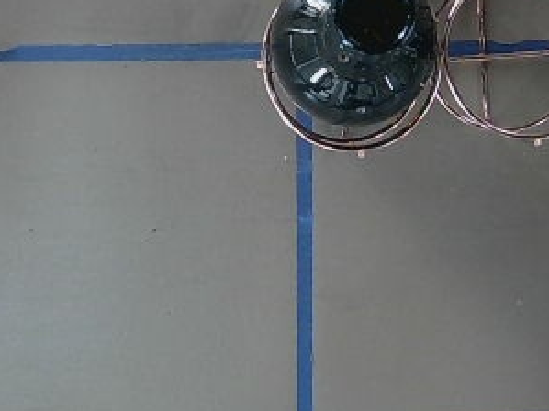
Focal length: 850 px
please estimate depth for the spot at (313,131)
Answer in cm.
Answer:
51.6
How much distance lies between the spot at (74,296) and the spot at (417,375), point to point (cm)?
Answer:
22.1
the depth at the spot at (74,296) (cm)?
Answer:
54.2
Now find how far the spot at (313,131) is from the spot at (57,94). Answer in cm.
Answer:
15.7
